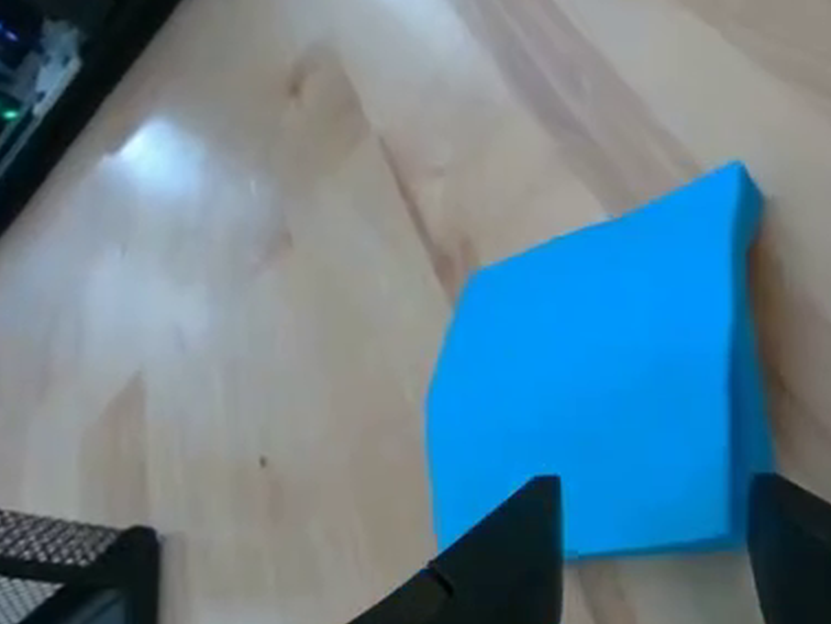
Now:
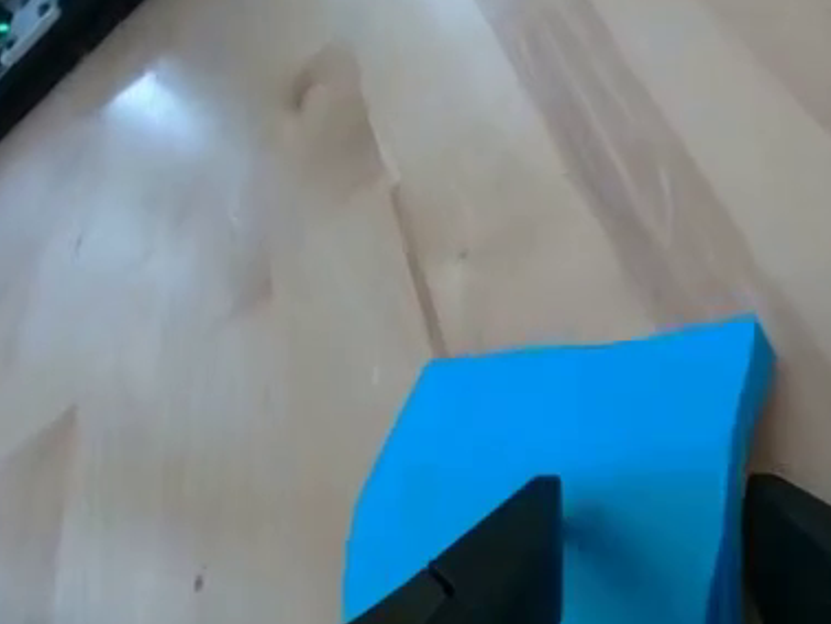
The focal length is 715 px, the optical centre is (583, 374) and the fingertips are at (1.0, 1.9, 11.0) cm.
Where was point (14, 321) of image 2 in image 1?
[77, 324]
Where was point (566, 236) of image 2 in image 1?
[517, 144]
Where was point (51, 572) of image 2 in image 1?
[144, 489]
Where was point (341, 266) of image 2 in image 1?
[346, 206]
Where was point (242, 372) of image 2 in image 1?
[276, 305]
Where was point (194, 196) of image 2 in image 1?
[216, 187]
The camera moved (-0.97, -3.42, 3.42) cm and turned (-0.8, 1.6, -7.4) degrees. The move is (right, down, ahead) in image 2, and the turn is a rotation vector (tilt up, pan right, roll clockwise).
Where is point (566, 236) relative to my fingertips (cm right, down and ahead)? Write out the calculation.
Same point in image 1: (517, 144)
Lens distortion: small
With the camera's turn undone = (517, 144) rotated by (0.8, -1.6, 7.4) degrees = (528, 124)
Shift in y = 124 − 236 = -112 px
Pixels from centre = 124 − 374 = -250 px
Depth = (focal length × move down − pixels from centre × move ahead) ÷ shift = (715 × (-3.42) − (-250) × 3.42) ÷ (-112) = (-2445.3 − (-855)) ÷ (-112) = -1590.3 ÷ (-112) = 14.2 cm
Right of the camera = (x − centre x) × depth ÷ focal length = (566 − 583) × 14.2 ÷ 715 = -0.3 cm
Down from the camera = (y − centre y) × depth ÷ focal length = (236 − 374) × 14.2 ÷ 715 = -2.7 cm
From the fingertips = (right, down, depth) − fingertips = (-0.3, -2.7, 14.2) − (1.0, 1.9, 11.0) = (-1.3, -4.6, 3.2) cm
Between the fingers? no
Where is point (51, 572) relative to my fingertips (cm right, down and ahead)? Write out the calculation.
Same point in image 1: (144, 489)
Lens distortion: small
With the camera's turn undone = (144, 489) rotated by (0.8, -1.6, 7.4) degrees = (106, 421)
Shift in y = 421 − 572 = -151 px
Pixels from centre = 421 − 374 = 47 px
Depth = (focal length × move down − pixels from centre × move ahead) ÷ shift = (715 × (-3.42) − 47 × 3.42) ÷ (-151) = (-2445.3 − 160.74) ÷ (-151) = -2606.04 ÷ (-151) = 17.3 cm
Right of the camera ≈ -13.1 cm
Down from the camera ≈ 4.9 cm
From the fingertips = (right, down, depth) − fingertips = (-13.1, 4.9, 17.3) − (1.0, 1.9, 11.0) = (-14.1, 3.0, 6.3) cm
Between the fingers? no
